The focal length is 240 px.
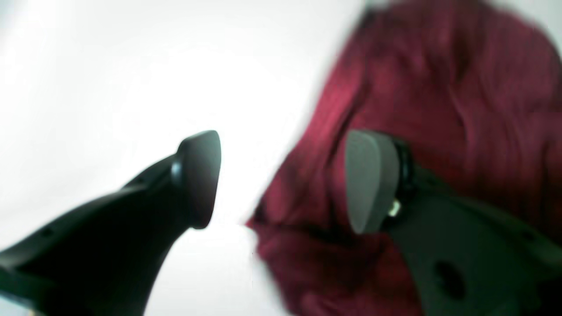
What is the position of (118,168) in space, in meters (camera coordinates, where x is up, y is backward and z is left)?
(-0.007, -0.221, 0.156)

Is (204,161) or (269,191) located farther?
(269,191)

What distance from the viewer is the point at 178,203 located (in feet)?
0.26

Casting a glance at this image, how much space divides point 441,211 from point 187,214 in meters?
0.08

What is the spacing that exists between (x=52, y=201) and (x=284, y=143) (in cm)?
25.3

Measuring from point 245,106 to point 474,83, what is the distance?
0.17 meters

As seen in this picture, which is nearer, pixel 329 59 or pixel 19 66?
pixel 329 59

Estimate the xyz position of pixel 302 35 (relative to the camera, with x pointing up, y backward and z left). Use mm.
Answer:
(96, -183, -13)

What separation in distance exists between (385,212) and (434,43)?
0.16 meters

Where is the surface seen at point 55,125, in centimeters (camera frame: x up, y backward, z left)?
(3.6, -24.0, 23.5)

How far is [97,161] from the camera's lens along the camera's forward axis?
0.747 feet

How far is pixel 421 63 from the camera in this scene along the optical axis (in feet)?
0.57

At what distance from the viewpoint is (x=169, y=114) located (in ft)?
0.69

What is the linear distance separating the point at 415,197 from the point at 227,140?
15.5 centimetres

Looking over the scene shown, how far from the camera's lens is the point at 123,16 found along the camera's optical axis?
221 millimetres

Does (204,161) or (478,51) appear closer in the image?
(204,161)

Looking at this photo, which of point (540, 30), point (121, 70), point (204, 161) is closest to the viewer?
point (204, 161)

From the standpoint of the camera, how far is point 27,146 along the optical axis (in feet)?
0.82

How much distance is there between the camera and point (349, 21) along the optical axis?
0.578 feet

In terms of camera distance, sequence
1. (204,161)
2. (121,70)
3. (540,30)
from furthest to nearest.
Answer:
(121,70) > (540,30) > (204,161)

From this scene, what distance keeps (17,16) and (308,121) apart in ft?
1.15

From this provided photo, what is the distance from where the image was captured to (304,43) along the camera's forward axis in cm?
18.3

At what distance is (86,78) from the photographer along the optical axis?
0.23 m
